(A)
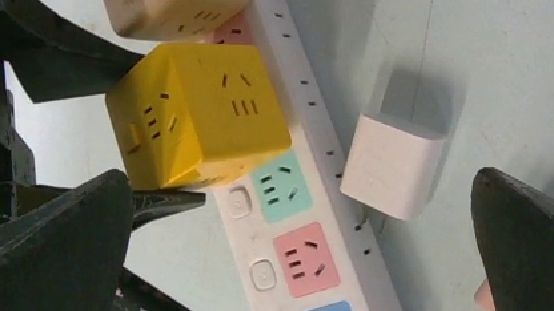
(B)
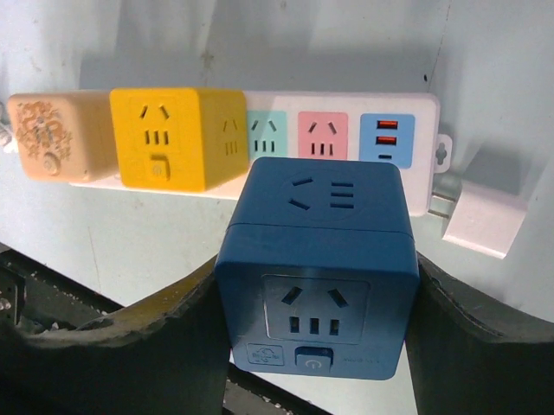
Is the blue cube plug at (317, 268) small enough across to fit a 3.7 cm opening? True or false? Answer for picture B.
false
